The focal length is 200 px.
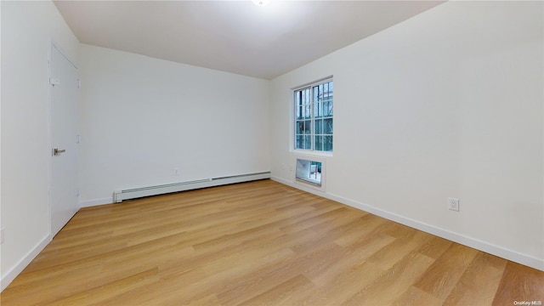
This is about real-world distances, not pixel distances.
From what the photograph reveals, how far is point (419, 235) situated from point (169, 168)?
3.88m

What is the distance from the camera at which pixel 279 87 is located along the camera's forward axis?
4656 millimetres

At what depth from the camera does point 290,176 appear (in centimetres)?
438

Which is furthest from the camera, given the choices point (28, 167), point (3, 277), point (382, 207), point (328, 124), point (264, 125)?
point (264, 125)

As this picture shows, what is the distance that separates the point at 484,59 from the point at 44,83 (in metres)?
4.15

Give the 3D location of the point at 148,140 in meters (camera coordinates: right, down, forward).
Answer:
(-2.17, -0.22, 3.55)

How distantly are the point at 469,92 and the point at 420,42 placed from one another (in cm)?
78

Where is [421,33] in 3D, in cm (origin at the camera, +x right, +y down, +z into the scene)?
(166, -133, 225)

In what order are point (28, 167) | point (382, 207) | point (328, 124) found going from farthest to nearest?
point (328, 124) → point (382, 207) → point (28, 167)

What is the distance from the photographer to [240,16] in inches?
90.4

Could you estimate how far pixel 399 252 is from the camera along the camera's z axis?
73.2 inches

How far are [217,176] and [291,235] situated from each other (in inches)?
101

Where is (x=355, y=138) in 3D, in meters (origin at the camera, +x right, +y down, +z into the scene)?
(1.24, -0.22, 2.99)

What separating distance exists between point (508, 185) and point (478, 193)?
209 millimetres

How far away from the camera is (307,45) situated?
120 inches

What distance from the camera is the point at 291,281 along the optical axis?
4.83 ft

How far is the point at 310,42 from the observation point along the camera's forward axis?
2936mm

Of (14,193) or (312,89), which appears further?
(312,89)

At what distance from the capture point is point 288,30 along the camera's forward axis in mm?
2607

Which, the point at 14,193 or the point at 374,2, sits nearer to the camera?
the point at 14,193

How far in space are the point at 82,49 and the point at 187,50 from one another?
148 cm

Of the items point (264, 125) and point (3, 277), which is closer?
point (3, 277)

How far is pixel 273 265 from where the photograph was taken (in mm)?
1659
